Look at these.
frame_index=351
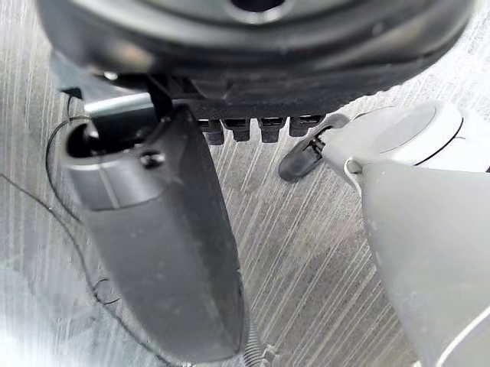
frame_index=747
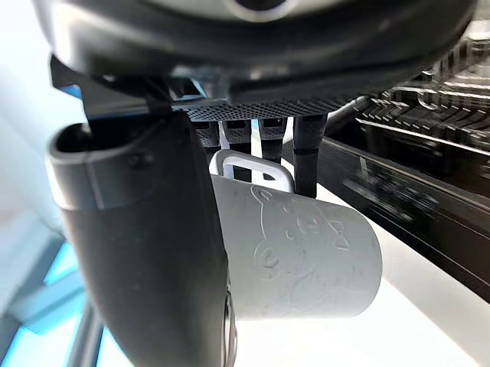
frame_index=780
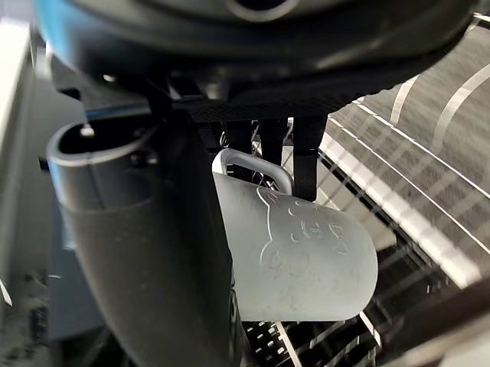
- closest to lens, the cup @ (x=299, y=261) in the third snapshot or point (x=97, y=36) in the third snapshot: Point (x=97, y=36) in the third snapshot.
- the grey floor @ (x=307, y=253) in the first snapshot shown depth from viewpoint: 0.635 m.
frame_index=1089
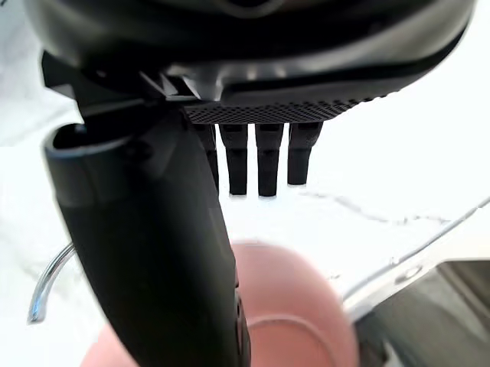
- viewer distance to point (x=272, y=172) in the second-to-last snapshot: 0.154 m.
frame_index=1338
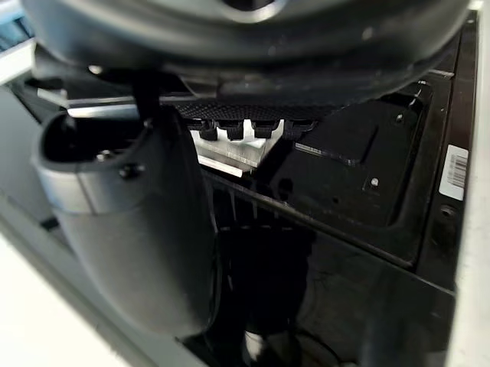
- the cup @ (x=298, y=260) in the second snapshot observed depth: 0.097 m.
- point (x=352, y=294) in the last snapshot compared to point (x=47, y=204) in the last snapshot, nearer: Point (x=352, y=294) in the last snapshot.
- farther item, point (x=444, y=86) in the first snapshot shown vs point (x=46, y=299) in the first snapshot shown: Point (x=46, y=299) in the first snapshot shown.
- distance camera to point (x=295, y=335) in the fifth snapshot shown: 0.122 m.
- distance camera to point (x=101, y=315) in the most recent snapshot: 0.148 m.
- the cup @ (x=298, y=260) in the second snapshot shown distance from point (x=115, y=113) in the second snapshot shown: 0.082 m.
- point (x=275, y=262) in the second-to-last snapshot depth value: 0.322 m.
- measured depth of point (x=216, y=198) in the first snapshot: 0.071 m.
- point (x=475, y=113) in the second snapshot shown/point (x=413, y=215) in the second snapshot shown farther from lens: Point (x=475, y=113) in the second snapshot shown.
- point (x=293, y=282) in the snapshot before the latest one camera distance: 0.286 m.
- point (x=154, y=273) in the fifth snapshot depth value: 0.062 m.
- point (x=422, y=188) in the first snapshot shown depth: 0.136 m.
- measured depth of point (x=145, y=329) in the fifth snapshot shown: 0.075 m.
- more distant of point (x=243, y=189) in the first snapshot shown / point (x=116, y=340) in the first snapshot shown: Point (x=116, y=340) in the first snapshot shown.
